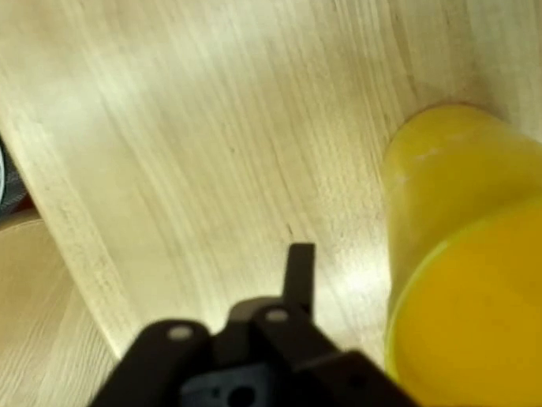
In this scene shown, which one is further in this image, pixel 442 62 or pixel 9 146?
pixel 9 146

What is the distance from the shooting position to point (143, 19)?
0.24 meters

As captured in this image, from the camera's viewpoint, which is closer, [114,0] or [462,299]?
[462,299]

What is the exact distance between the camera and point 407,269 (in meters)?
0.14

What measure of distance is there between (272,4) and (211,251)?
11.8 centimetres

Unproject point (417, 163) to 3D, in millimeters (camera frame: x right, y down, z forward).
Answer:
(49, -14, 190)

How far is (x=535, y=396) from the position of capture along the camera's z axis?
0.17 meters

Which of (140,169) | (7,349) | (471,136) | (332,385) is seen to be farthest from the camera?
(7,349)

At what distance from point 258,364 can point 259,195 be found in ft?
0.53

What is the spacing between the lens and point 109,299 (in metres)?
0.30

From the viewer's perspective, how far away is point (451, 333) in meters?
0.18

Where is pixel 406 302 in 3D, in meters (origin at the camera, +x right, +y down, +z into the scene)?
(0.032, 0.024, 0.135)

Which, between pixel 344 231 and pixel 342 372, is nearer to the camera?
pixel 342 372

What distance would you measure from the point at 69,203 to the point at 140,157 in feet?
0.14

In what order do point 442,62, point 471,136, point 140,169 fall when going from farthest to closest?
point 140,169 → point 442,62 → point 471,136

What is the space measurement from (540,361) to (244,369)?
0.370 feet

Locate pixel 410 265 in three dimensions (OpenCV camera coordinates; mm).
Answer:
(33, 15, 135)

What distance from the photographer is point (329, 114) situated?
0.25 meters

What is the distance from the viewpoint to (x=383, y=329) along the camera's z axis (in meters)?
0.29

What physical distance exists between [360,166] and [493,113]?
2.48 inches

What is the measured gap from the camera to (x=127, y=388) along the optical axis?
0.10 m

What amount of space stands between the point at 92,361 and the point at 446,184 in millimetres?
643

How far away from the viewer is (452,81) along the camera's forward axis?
0.24 metres
